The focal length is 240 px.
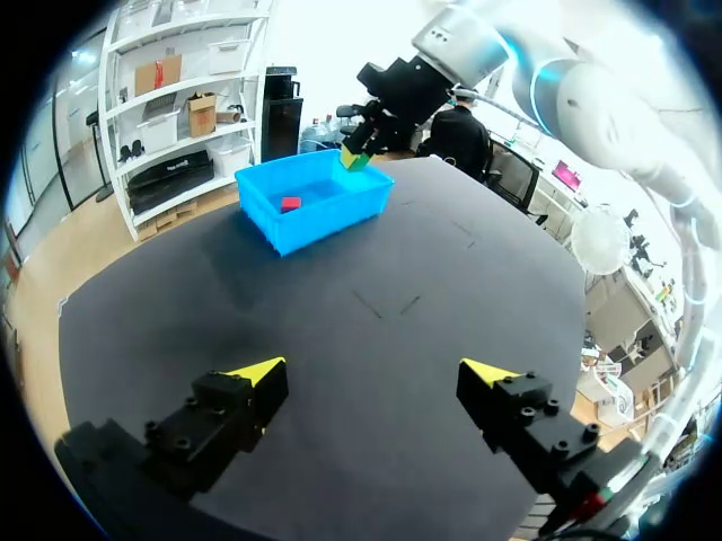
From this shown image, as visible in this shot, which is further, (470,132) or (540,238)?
(470,132)

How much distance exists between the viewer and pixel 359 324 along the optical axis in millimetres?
275

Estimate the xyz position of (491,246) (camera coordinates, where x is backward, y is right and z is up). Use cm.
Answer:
(-46.4, 25.7, 6.4)

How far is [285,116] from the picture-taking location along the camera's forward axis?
1513 millimetres

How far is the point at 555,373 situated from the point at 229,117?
199.4 centimetres

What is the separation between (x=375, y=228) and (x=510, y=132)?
2.581 meters

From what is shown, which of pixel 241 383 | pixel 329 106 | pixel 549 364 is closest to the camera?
pixel 241 383

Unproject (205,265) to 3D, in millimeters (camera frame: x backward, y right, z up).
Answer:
(-276, -234, 15)

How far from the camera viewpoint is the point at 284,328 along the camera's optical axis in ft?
0.819

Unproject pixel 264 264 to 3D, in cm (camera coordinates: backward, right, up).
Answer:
(-30.2, -14.7, 1.6)

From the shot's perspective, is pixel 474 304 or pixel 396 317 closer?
pixel 396 317

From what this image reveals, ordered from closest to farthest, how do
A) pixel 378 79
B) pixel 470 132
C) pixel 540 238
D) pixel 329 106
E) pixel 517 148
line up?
1. pixel 378 79
2. pixel 540 238
3. pixel 470 132
4. pixel 329 106
5. pixel 517 148

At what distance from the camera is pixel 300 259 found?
0.322m

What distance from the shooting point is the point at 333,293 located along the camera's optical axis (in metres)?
0.296

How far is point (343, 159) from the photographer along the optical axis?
1.019 feet

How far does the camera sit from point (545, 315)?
0.361m

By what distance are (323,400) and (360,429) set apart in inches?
1.83

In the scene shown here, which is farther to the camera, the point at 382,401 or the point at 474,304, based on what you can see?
the point at 474,304

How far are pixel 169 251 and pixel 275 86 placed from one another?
1.878 metres

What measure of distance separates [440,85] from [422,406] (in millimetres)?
355

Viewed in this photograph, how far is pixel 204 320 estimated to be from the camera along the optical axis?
0.226 m

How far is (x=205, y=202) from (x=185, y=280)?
1.609 m

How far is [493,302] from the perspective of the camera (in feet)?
1.146
